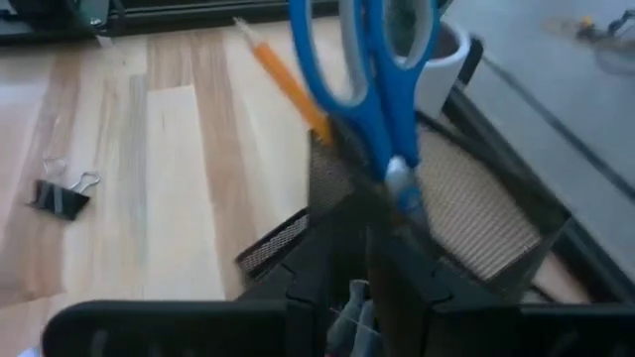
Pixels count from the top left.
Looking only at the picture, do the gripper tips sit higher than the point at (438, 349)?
yes
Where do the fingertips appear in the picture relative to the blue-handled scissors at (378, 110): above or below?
below
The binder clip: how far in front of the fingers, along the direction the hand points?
approximately 9.9 cm
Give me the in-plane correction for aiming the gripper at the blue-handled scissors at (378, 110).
right 1.5 cm; up 3.5 cm
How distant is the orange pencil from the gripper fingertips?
approximately 6.6 cm
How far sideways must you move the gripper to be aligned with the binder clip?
left 18.2 cm
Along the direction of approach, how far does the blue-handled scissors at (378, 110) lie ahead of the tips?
approximately 4.6 cm
